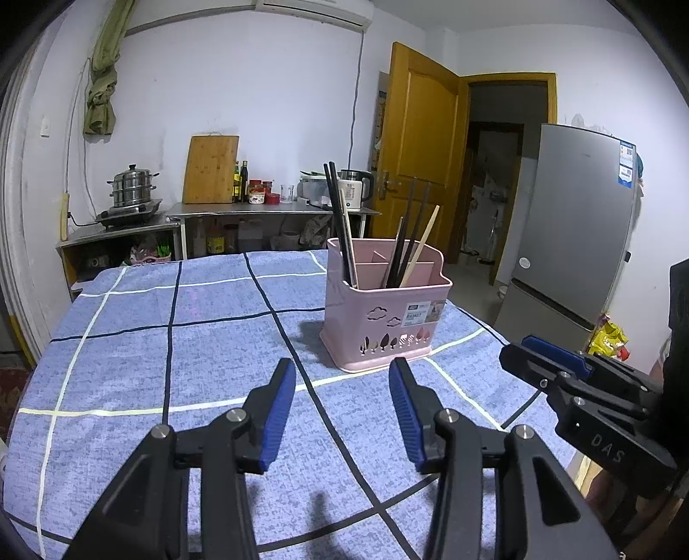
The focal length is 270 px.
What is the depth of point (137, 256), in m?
1.012
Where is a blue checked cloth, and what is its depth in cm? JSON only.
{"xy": [211, 335], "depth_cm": 33.5}
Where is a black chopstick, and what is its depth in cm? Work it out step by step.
Location: (333, 193)
Opposite edges: (329, 169), (350, 285)
Size in pixels = √((350 − 329)² + (285 − 169)²) = 118 px
Actual size ≈ 12.5 cm
Depth = focal length × actual size ÷ size in pixels = 270 × 12.5 ÷ 118 = 28.6 cm
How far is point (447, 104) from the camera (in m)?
1.451
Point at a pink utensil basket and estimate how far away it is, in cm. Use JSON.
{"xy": [371, 325], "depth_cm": 29.5}
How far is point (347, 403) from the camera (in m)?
0.263
